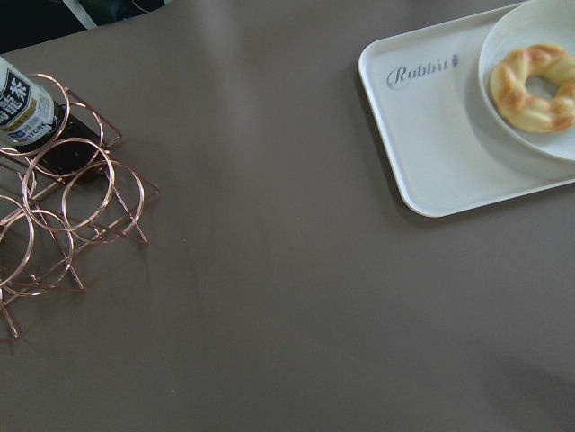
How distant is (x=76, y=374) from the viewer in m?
0.428

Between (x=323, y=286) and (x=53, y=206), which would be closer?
(x=323, y=286)

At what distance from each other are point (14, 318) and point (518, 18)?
2.096 ft

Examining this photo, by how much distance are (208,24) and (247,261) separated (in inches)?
11.81

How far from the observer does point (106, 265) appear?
17.86 inches

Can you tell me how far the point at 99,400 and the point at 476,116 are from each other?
0.491 metres

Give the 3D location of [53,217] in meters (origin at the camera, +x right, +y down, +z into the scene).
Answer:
(-0.266, -0.001, 0.473)

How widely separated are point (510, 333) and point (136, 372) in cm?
36.9

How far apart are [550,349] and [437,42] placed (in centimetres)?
34.3

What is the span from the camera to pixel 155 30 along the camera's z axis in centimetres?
52.3

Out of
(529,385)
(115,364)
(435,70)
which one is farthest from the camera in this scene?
(435,70)

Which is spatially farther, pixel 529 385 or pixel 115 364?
pixel 115 364

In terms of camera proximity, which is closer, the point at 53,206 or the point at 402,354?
the point at 402,354

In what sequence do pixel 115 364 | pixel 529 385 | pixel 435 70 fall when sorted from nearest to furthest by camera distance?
pixel 529 385 < pixel 115 364 < pixel 435 70

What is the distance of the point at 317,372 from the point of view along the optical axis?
15.97 inches

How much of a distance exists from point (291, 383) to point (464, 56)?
399 millimetres

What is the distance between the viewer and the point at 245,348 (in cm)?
41.8

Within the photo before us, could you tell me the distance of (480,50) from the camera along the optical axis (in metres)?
0.470

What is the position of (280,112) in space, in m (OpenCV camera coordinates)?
(-0.008, -0.120, 0.477)

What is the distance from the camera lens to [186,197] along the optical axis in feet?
1.521

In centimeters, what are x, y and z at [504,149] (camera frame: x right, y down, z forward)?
(22.7, -7.2, 43.9)

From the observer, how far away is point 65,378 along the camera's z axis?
0.429 meters

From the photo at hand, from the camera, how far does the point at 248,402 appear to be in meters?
0.405
